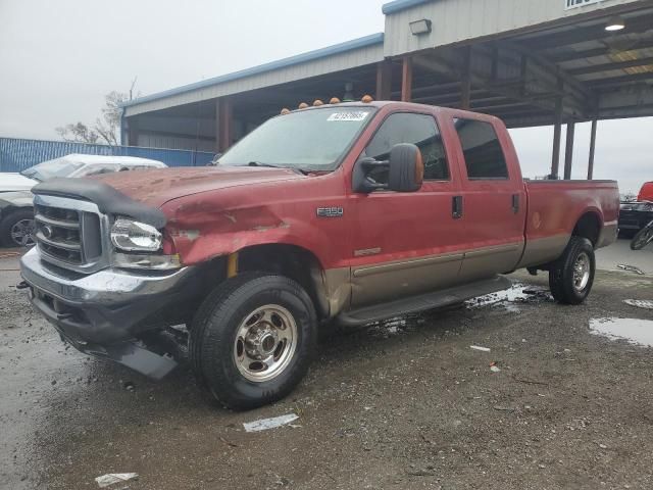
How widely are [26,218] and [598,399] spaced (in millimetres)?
8677

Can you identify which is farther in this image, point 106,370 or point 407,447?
point 106,370

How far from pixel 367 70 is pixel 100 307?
1490 cm

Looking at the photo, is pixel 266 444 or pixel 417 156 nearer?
pixel 266 444

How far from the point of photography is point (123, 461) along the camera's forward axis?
2.57 metres

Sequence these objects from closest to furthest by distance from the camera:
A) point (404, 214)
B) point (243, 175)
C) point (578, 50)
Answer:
point (243, 175)
point (404, 214)
point (578, 50)

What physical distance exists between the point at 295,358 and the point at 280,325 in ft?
0.77

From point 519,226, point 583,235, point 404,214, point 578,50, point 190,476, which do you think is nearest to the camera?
point 190,476

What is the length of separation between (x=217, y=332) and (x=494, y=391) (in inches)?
73.8

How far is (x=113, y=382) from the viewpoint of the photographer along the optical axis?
3.55m

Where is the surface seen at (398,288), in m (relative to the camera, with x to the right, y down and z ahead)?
(0.55, 0.33, 3.97)

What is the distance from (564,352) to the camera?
4309 mm

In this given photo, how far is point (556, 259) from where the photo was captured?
5816 millimetres

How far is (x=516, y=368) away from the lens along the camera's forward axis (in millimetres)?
3920

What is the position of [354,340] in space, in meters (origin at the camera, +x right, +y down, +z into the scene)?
(0.24, 0.83, 4.54)

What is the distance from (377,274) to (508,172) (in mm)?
2071

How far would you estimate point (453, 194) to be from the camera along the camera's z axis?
427 centimetres

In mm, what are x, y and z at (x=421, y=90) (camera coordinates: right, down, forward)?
(3590, -5818, 19641)

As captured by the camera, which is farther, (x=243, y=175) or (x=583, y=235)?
(x=583, y=235)

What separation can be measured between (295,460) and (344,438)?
338 mm

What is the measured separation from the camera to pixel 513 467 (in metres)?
2.54

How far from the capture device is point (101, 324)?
2.71m

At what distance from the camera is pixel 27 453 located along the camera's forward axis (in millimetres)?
2631
